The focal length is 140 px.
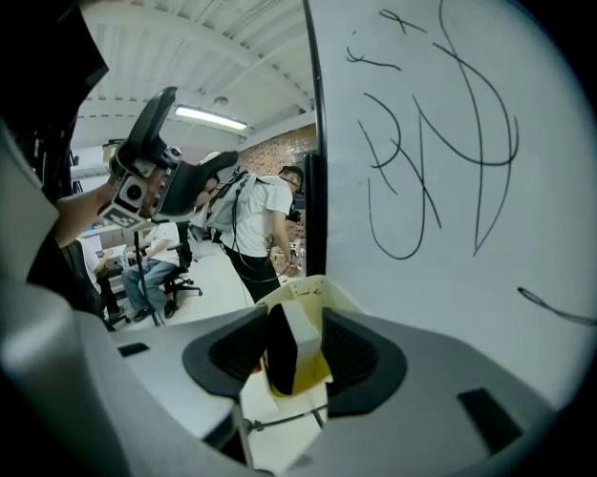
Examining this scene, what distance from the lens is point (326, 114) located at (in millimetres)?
144

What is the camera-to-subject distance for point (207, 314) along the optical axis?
1.436 meters

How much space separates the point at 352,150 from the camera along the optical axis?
0.396 feet

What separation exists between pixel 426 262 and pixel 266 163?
333.7 centimetres

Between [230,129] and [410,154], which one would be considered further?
[230,129]

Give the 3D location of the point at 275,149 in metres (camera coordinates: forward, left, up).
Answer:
(2.660, 0.469, 1.847)

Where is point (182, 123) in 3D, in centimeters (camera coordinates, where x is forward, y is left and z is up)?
(189.6, 230.2, 229.2)

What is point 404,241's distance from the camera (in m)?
0.089

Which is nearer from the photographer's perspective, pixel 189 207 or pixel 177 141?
pixel 189 207

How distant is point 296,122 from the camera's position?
2.271 m

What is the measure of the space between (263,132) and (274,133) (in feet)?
1.224

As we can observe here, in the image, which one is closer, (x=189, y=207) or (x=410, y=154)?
(x=410, y=154)

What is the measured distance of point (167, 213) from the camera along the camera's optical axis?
0.521ft

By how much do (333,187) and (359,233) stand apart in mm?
65

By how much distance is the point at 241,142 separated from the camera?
3.147m

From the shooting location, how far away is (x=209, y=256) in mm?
2938

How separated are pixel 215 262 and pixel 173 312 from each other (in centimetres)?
141.7
